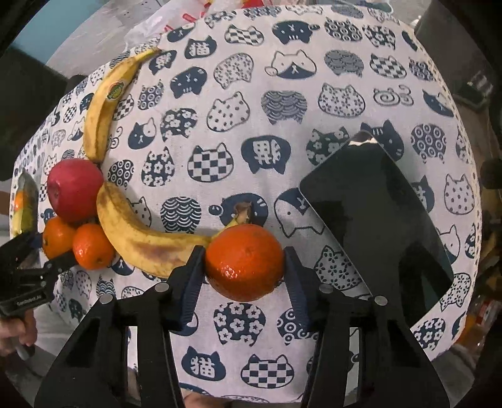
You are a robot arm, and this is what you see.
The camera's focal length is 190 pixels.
Question: If the robot collected items in top-down order as shown in the photo, which of the small orange at (x=93, y=249) or the banana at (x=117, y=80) would be collected earlier?
Answer: The banana.

Question: If a grasp were aimed at the exact centre of this view, on which side of the gripper would the banana be, left or right?
Answer: Left.

Question: Poking the large orange at (x=244, y=260) so it drifts toward the small orange at (x=93, y=249): left or right side, as the camera sees it?
Answer: Right.

Question: Suppose a depth sensor's output is colored so far things are bright and near things are dark. Which of the large orange at (x=244, y=260) or the banana shows up brighter?
Answer: The banana.

Question: To drag a cursor across this photo from the large orange at (x=244, y=260) to the banana, which way would you move the mouse, right or left?
Answer: Left.

